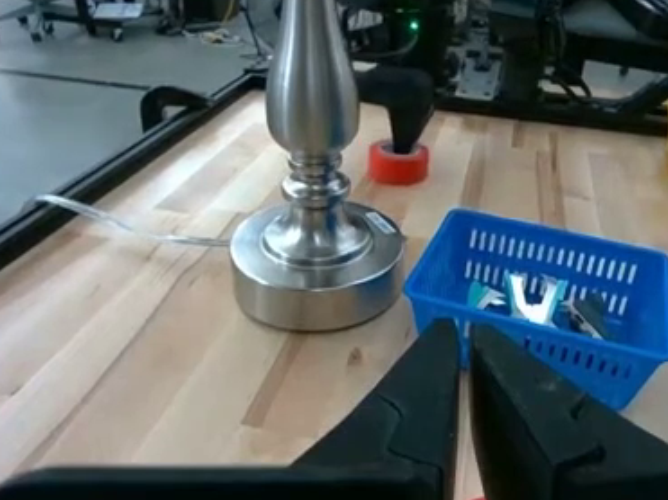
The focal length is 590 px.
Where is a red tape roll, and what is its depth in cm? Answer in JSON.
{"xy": [395, 168], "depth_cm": 58.8}
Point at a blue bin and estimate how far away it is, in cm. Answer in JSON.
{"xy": [487, 247], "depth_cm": 42.9}
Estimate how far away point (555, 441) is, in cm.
6.3
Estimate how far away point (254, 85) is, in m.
0.794
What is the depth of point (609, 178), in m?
0.630
